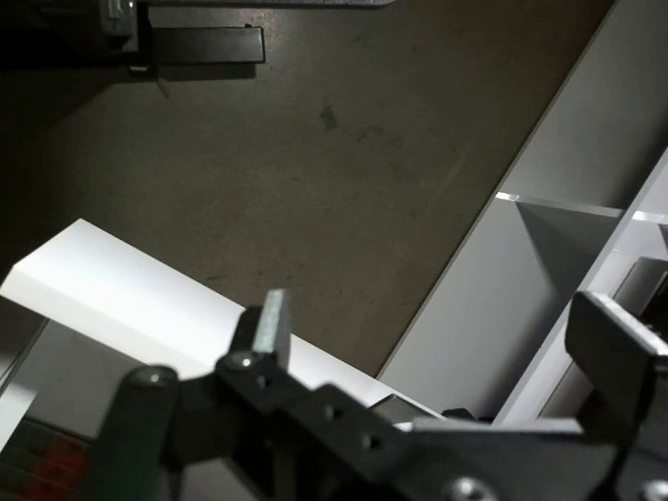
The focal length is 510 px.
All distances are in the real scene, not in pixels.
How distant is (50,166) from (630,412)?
1.108 m

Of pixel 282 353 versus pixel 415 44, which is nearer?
pixel 282 353

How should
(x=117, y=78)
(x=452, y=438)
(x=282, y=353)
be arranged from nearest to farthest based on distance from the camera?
(x=452, y=438), (x=282, y=353), (x=117, y=78)

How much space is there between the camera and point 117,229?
3.439 feet

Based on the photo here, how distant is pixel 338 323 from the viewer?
1.159 m

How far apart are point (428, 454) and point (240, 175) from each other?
103.4cm

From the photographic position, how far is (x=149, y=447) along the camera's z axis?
0.291 ft

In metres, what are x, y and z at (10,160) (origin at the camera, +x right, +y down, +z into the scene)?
(-0.631, -0.176, 0.997)

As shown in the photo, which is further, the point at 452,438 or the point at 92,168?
the point at 92,168

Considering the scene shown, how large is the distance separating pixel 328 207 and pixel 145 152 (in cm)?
39.3

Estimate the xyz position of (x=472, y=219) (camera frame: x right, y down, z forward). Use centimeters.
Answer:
(31.4, -7.0, 116.2)

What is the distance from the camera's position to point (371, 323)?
1169 mm

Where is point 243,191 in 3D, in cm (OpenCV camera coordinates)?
(-19.1, -12.5, 108.0)

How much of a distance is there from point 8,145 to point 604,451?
1.155 metres

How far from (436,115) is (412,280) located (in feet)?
1.224

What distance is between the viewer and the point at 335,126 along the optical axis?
109.3 centimetres

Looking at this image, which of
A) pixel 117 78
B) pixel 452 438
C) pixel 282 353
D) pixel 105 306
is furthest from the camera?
pixel 117 78

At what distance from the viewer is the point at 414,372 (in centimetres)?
109.4

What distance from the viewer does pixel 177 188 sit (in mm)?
1059

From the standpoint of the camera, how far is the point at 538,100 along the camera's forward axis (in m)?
1.180

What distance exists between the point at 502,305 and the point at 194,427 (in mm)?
1088

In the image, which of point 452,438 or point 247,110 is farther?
point 247,110

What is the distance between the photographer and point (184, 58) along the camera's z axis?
3.353 feet
